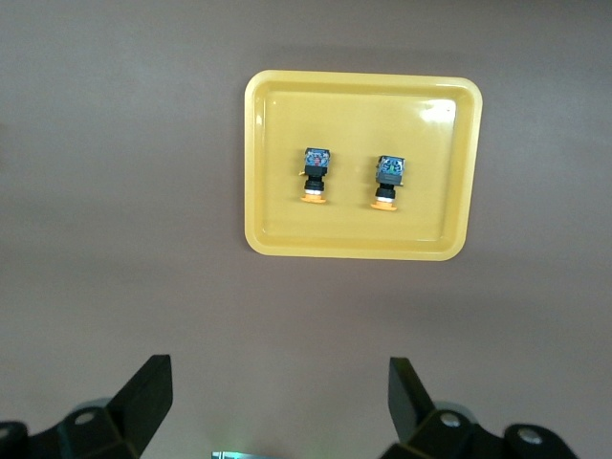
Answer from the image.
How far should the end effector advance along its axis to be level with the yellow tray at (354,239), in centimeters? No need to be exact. 42 centimeters
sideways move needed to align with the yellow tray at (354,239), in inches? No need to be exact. Right: 3 inches
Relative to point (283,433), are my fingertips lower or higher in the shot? Higher
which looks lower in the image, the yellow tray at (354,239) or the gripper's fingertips The gripper's fingertips
